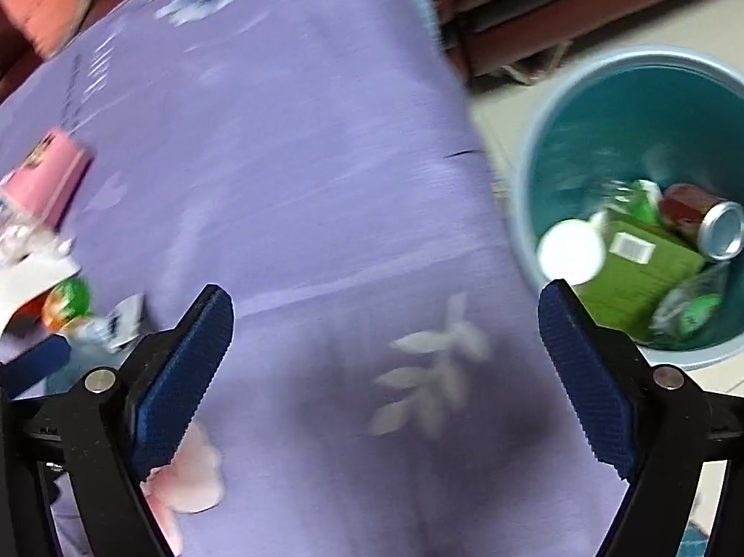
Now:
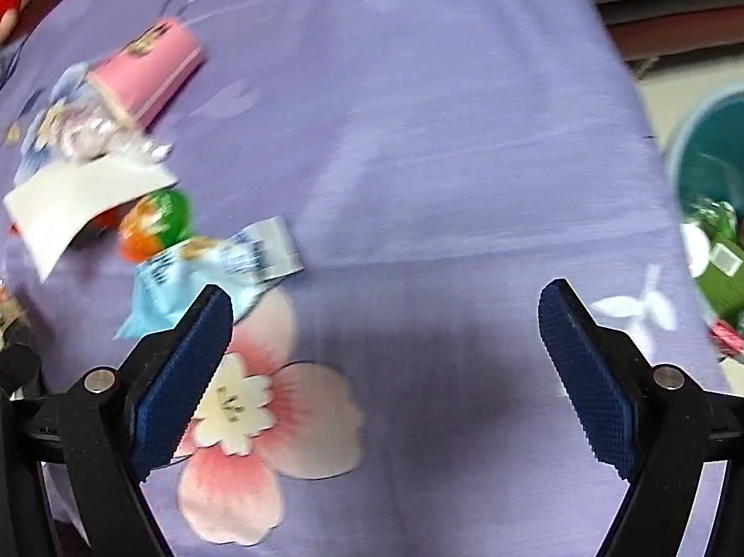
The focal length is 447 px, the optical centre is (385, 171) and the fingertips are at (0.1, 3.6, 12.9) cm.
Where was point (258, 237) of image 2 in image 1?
[122, 311]
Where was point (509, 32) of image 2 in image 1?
[315, 80]
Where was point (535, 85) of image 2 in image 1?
[334, 128]
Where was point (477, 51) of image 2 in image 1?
[287, 106]
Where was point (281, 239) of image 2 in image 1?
[134, 311]
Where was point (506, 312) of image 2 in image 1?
[310, 358]
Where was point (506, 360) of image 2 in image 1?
[316, 403]
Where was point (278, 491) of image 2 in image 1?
[175, 524]
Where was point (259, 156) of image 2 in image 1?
[131, 238]
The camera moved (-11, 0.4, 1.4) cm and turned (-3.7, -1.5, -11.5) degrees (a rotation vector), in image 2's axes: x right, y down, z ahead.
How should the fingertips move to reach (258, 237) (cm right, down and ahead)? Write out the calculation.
Same point in image 1: (122, 311)
Lens distortion: too large to triangulate
Estimated depth ≈ 24.1 cm
Right of the camera ≈ -7.1 cm
Down from the camera ≈ 3.7 cm
From the fingertips = (right, down, depth) − fingertips = (-7.1, 3.7, 24.1) − (0.1, 3.6, 12.9) = (-7.2, 0.1, 11.2) cm
Would the fingertips close on that exact spot? no
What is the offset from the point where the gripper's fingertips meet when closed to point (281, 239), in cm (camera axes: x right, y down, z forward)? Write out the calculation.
Same point in image 1: (134, 311)
Lens distortion: too large to triangulate
Estimated depth ≈ 24.0 cm
Right of the camera ≈ -5.8 cm
Down from the camera ≈ 3.8 cm
From the fingertips = (right, down, depth) − fingertips = (-5.8, 3.8, 24.0) − (0.1, 3.6, 12.9) = (-5.9, 0.2, 11.1) cm
Would the fingertips close on that exact spot? no
